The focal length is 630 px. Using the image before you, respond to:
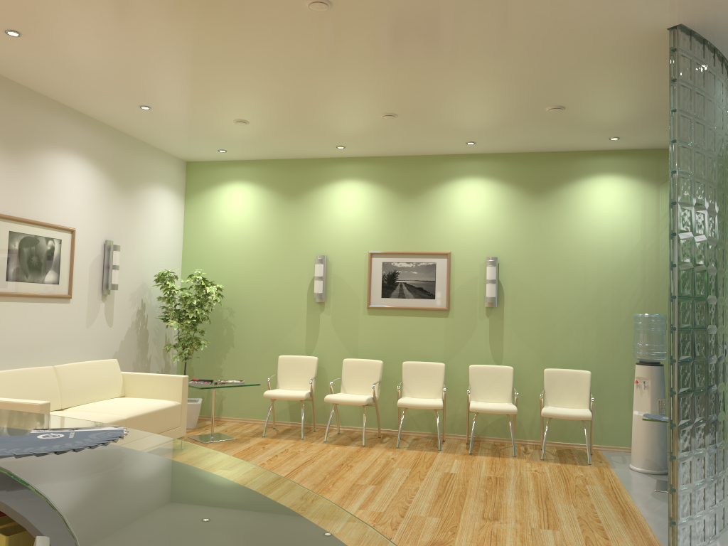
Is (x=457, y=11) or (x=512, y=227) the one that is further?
(x=512, y=227)

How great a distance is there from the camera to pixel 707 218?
13.9 ft

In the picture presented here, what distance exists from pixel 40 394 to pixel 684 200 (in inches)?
203

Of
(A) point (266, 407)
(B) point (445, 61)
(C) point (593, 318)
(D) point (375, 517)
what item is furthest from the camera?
(A) point (266, 407)

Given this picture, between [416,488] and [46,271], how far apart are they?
390 centimetres

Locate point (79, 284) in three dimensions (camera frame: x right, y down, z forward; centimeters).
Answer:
(-286, 12, 634)

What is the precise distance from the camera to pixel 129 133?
277 inches

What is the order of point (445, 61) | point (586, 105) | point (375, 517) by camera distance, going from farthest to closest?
point (586, 105)
point (445, 61)
point (375, 517)

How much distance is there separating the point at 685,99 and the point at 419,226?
381 centimetres

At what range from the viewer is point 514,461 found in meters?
6.30

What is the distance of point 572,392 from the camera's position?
22.3ft

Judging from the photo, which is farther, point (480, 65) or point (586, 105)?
point (586, 105)

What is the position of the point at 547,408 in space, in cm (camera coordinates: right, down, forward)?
(189, 140, 650)

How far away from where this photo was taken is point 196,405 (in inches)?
291

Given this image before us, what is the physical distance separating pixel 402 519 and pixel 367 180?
4405mm

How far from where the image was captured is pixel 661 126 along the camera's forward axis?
20.4 feet

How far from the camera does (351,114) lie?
6.11m

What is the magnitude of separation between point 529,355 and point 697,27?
4010mm

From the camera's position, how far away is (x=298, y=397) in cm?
703

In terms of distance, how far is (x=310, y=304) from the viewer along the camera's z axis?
783 centimetres

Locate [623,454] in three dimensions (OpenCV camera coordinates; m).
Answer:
(2.78, 1.95, 6.75)

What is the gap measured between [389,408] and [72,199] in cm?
416

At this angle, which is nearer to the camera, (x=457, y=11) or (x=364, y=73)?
(x=457, y=11)
